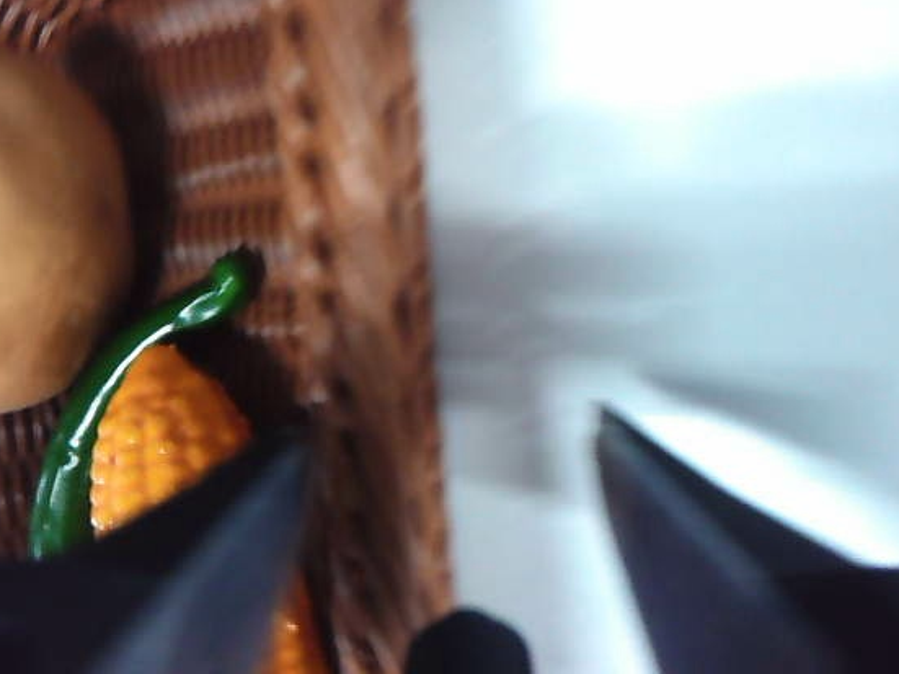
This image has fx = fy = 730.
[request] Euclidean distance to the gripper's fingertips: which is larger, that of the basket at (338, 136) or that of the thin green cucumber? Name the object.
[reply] The thin green cucumber
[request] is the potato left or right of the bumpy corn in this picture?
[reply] Left
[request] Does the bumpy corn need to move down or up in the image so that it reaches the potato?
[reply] Up
